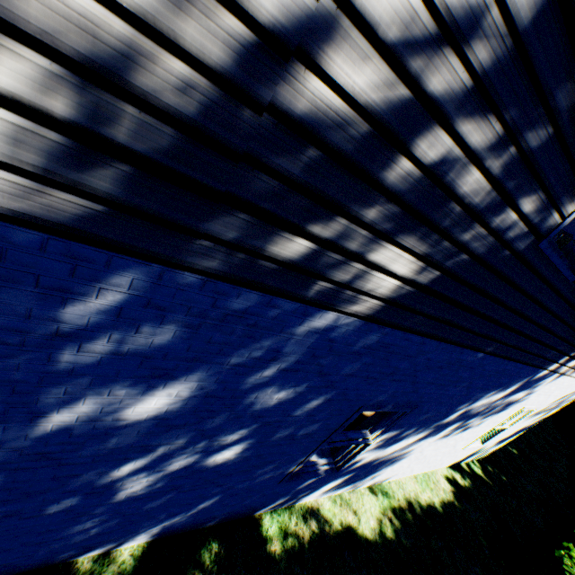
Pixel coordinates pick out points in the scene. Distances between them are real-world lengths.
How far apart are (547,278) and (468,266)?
1.10 m

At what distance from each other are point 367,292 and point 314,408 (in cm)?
127

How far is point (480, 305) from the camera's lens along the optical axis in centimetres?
228

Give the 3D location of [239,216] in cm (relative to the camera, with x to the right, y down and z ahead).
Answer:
(-19, -28, 112)

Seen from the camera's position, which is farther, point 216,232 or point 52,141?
point 216,232

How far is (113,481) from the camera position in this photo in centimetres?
208

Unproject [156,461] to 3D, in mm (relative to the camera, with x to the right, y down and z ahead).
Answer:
(-958, 1274, 2107)

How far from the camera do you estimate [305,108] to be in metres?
0.96

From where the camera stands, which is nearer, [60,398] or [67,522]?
[60,398]

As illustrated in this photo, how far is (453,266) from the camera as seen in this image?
182cm

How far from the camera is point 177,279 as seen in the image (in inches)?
47.4

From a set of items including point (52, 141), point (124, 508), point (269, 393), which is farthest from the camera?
point (124, 508)

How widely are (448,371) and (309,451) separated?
169 centimetres

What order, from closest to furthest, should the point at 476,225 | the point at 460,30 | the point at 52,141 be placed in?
the point at 52,141
the point at 460,30
the point at 476,225

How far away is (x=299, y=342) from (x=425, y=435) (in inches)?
150

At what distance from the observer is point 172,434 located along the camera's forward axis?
1.95m

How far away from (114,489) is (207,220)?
2.29 metres

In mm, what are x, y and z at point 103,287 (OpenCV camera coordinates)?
(-714, 2, 1117)

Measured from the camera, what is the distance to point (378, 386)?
8.59 feet

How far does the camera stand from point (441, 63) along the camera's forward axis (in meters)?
1.01

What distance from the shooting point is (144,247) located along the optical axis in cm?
107

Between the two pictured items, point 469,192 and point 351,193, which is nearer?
point 351,193

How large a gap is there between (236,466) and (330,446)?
42.2 inches
